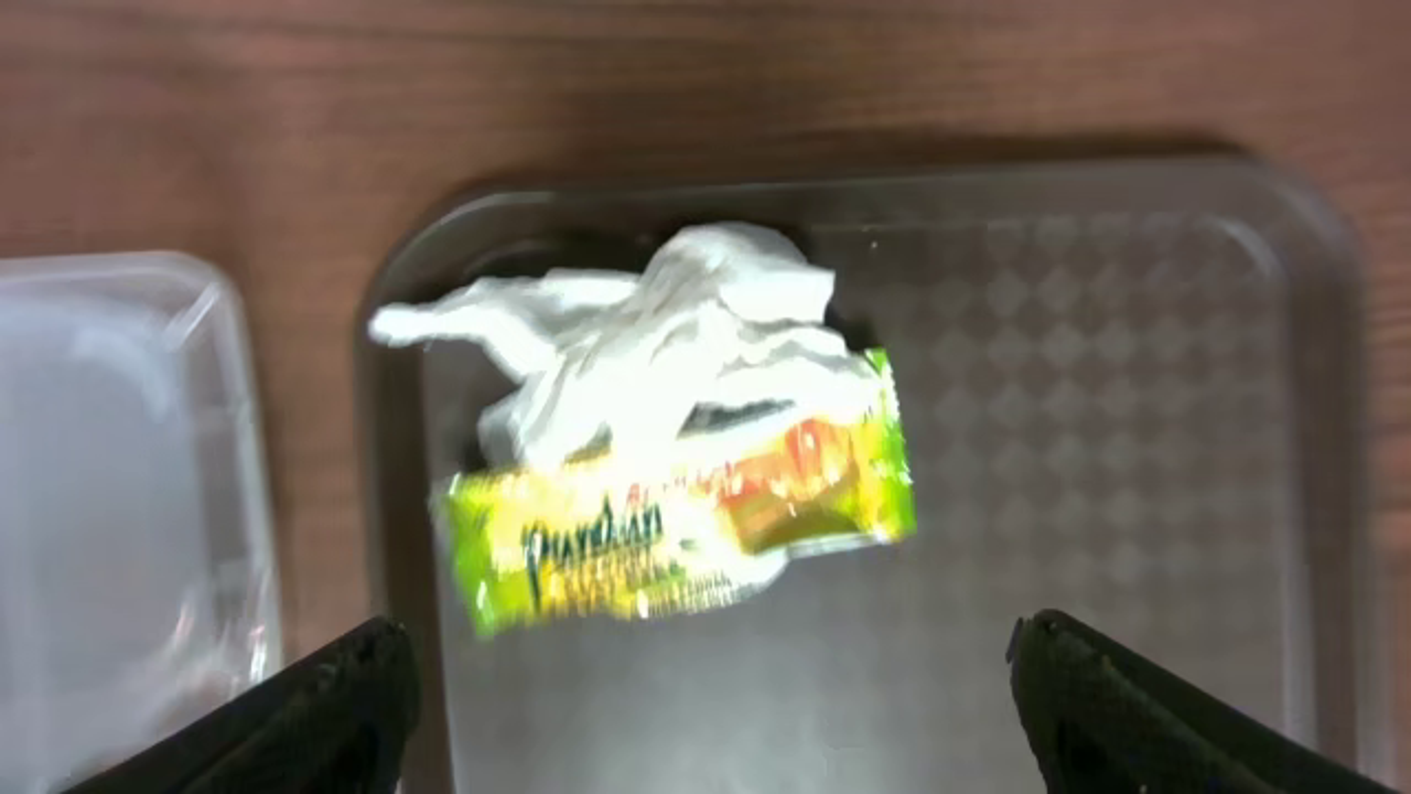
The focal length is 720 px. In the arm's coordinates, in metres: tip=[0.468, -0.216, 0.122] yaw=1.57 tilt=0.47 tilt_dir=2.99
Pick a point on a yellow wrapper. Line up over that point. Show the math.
Yellow wrapper: pixel (609, 537)
Going straight down, the gripper lands at: (676, 521)
Offset right in the picture ≈ -0.019 m
Offset up in the picture ≈ -0.004 m
Picture right, in the arm's axes = (cos(yaw), sin(yaw)) = (cos(1.57), sin(1.57)) = (0.001, 1.000)
Picture up, in the arm's axes = (-sin(yaw), cos(yaw)) = (-1.000, 0.001)
Move = offset right × picture right + offset up × picture up = -0.019 × (0.001, 1.000) + (-0.004) × (-1.000, 0.001) = (0.004, -0.019) m
Target = tip + move = (0.468, -0.216) + (0.004, -0.019) = (0.472, -0.235) m
Distance to move = √(0.004² + (-0.019)²) = 0.019 m
Lined up to begin with (within 0.02 m)? 0.019 < 0.02, so yes
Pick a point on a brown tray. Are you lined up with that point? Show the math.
Brown tray: pixel (1105, 305)
Going straight down, the gripper lands at: (676, 521)
Offset right in the picture ≈ 0.130 m
Offset up in the picture ≈ 0.064 m
Picture right, in the arm's axes = (cos(yaw), sin(yaw)) = (cos(1.57), sin(1.57)) = (0.001, 1.000)
Picture up, in the arm's axes = (-sin(yaw), cos(yaw)) = (-1.000, 0.001)
Move = offset right × picture right + offset up × picture up = 0.130 × (0.001, 1.000) + 0.064 × (-1.000, 0.001) = (-0.064, 0.130) m
Target = tip + move = (0.468, -0.216) + (-0.064, 0.130) = (0.404, -0.086) m
Distance to move = √((-0.064)² + 0.130²) = 0.145 m
Lined up (within 0.02 m)? 0.145 ≥ 0.02, so no
